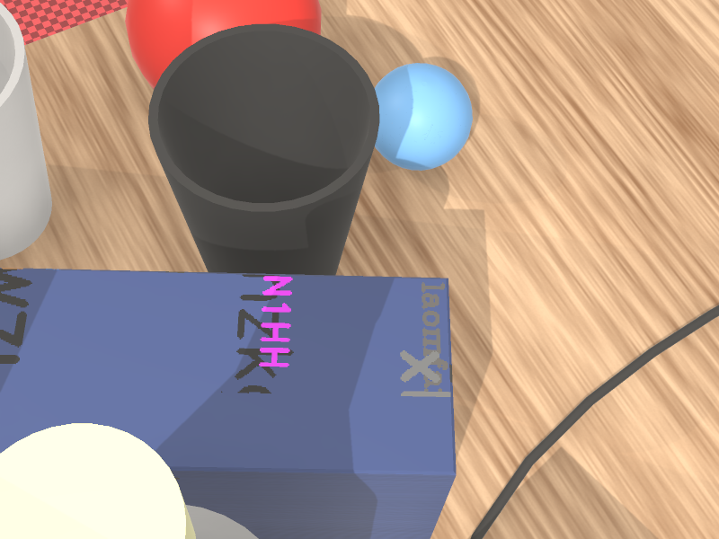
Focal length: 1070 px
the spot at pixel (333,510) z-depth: 32.1 centimeters.
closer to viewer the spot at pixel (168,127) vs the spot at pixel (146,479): The spot at pixel (146,479).
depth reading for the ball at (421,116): 41.0 centimeters.
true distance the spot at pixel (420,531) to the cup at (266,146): 15.1 centimeters.
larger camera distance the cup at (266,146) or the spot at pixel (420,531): The cup at (266,146).
